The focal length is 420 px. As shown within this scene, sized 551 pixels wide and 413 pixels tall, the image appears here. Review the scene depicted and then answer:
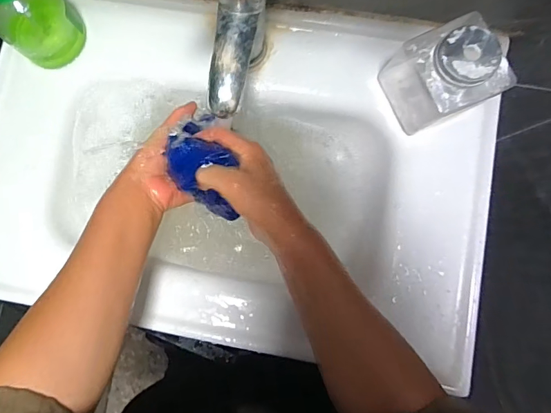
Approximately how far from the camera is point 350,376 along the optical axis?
36.2 cm

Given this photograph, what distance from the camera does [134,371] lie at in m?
1.299

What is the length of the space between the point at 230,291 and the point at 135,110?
25.0 centimetres

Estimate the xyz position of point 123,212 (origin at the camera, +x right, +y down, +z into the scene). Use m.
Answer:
(-0.144, 0.004, 0.379)

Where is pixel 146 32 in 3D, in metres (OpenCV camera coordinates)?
(-0.162, -0.218, 0.490)

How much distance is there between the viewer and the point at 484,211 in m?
0.484

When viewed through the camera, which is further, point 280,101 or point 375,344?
point 280,101

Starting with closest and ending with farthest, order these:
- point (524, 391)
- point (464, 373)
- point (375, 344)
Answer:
point (375, 344)
point (464, 373)
point (524, 391)

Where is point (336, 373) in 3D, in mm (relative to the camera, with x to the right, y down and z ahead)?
(47, 137, 370)

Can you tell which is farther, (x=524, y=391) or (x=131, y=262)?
(x=524, y=391)

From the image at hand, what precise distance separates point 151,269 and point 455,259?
343 millimetres

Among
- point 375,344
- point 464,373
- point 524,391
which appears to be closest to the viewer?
point 375,344

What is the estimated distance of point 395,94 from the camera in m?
0.486

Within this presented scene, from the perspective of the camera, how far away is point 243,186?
14.04 inches

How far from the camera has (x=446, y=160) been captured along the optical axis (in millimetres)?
499

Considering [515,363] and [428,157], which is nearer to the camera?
[428,157]

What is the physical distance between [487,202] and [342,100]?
19.4 cm

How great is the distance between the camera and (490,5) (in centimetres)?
44.4

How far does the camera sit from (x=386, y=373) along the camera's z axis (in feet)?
1.158

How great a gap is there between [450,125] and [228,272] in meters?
0.308

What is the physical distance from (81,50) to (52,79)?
0.171 ft

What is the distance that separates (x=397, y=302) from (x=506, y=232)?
1.461 ft

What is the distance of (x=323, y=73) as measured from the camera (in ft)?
1.647
